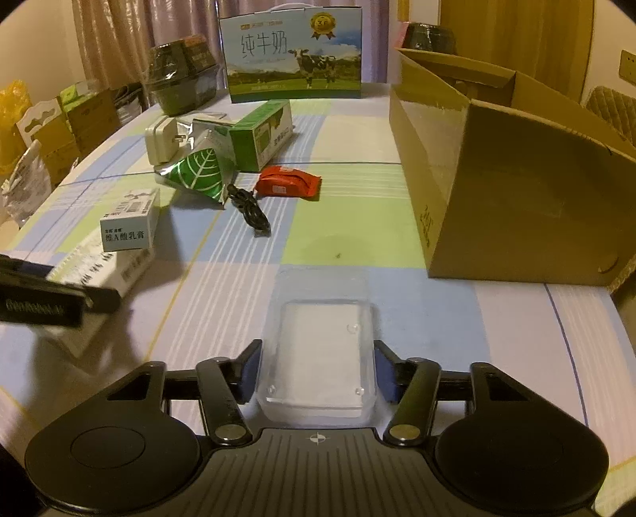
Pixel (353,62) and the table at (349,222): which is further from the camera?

pixel (353,62)

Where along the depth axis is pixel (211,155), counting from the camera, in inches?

roughly 11.5 in

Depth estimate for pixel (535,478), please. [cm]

roughly 3.4 cm

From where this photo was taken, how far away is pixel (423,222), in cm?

roughly 22.4 cm

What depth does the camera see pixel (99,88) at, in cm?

roughly 123.2 cm

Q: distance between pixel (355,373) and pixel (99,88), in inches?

roughly 86.0 in

